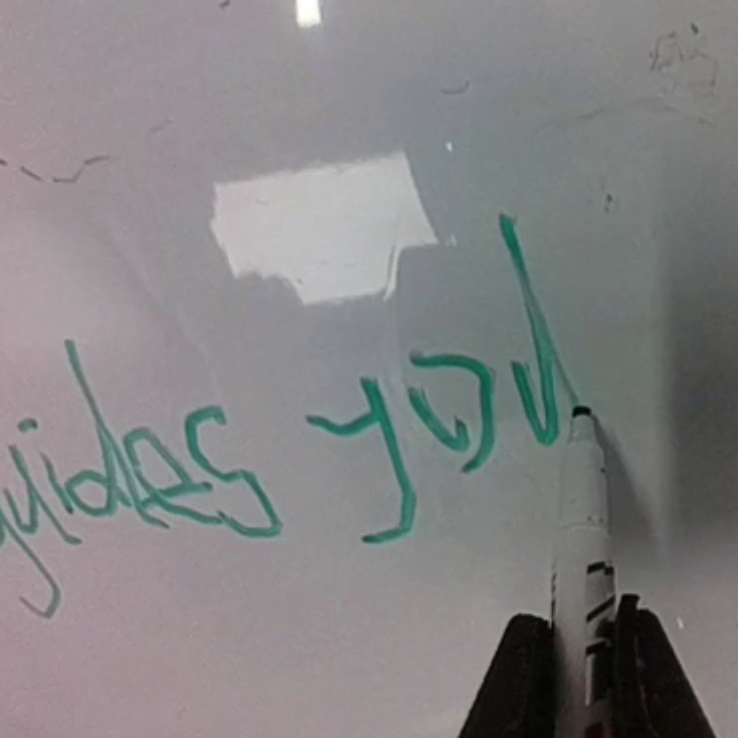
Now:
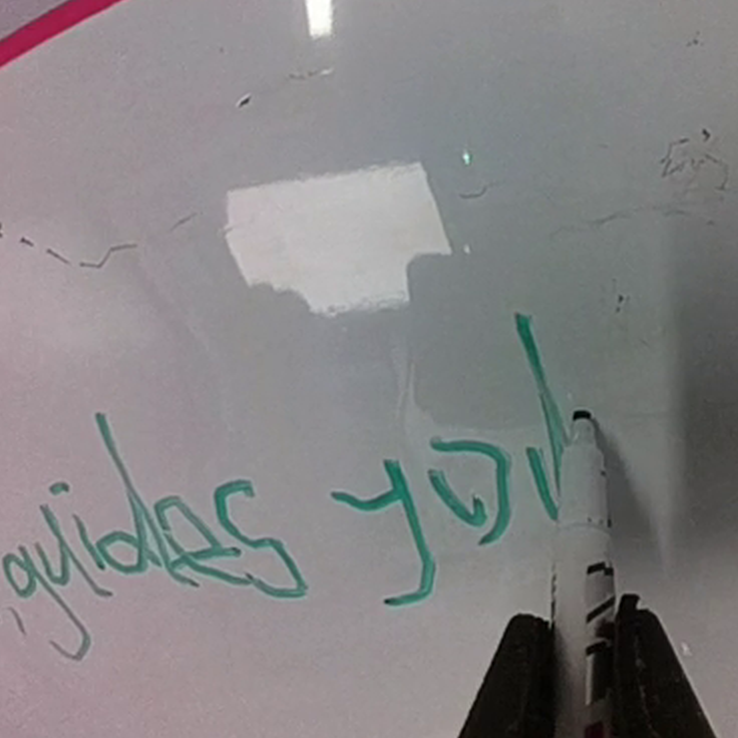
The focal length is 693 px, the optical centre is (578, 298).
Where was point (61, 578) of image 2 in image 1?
[29, 526]
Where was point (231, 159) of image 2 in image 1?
[209, 63]
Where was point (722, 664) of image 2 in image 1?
[722, 609]
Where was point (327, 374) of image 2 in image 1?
[302, 285]
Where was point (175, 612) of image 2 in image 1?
[146, 558]
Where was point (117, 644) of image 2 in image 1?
[88, 597]
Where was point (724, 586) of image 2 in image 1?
[723, 520]
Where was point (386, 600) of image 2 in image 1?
[364, 538]
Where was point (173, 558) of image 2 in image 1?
[143, 497]
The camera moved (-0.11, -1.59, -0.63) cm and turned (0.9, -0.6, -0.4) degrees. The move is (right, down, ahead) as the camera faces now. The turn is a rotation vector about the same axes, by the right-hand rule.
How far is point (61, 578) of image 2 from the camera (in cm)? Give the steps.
Match in image 1: (29, 526)
Lens distortion: too large to triangulate
Depth by eye ≈ 14.4 cm
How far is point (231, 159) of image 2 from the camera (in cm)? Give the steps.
Match in image 1: (209, 63)
Lens distortion: too large to triangulate
Depth by eye ≈ 12.0 cm
